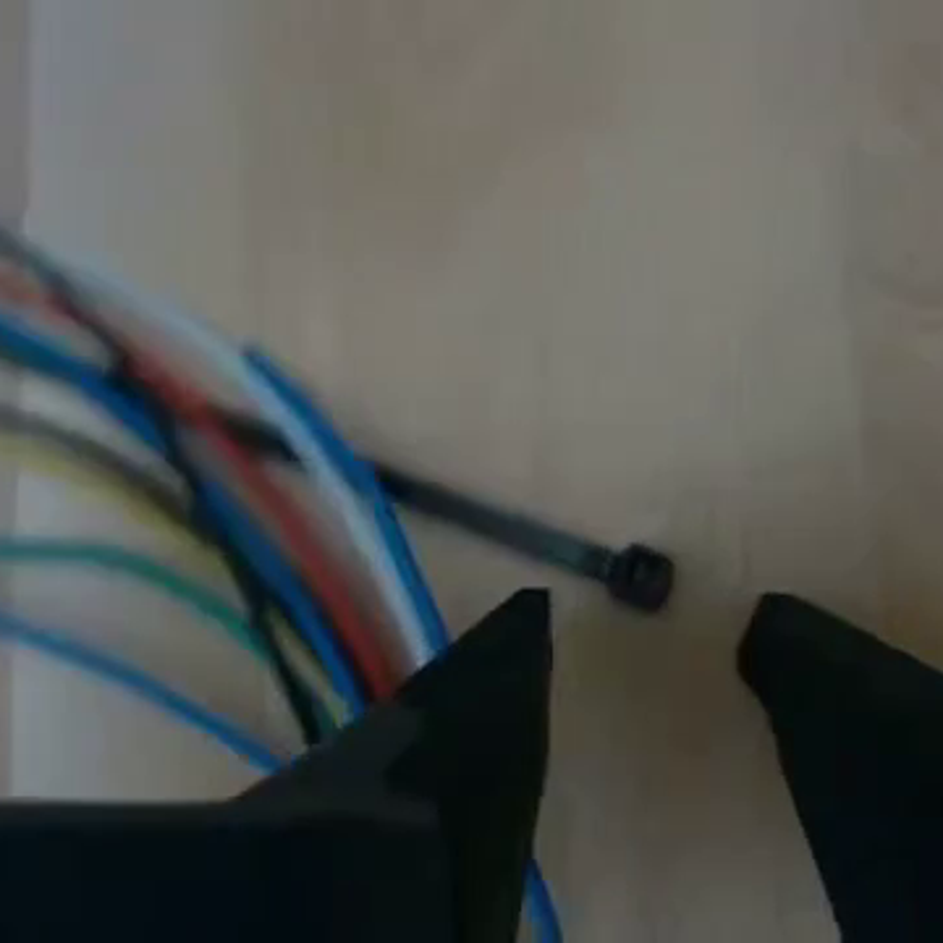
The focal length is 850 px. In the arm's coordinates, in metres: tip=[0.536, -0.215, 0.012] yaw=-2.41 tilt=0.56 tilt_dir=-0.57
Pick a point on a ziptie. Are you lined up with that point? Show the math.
Ziptie: at (509, 535)
Spot straight below the gripper: (668, 626)
Gap right in the image ≈ -0.021 m
Gap up in the image ≈ 0.012 m
Image right, in the arm's axes = (cos(yaw), sin(yaw)) = (cos(-2.41), sin(-2.41)) = (-0.744, -0.668)
Image up, in the arm's axes = (-sin(yaw), cos(yaw)) = (0.668, -0.744)
Move = gap right × image right + gap up × image up = -0.021 × (-0.744, -0.668) + 0.012 × (0.668, -0.744) = (0.024, 0.005) m
New position = tip + move = (0.536, -0.215) + (0.024, 0.005) = (0.560, -0.210) m
Length of the move = √(0.024² + 0.005²) = 0.025 m
Lined up (within 0.02 m)? 0.025 ≥ 0.02, so no
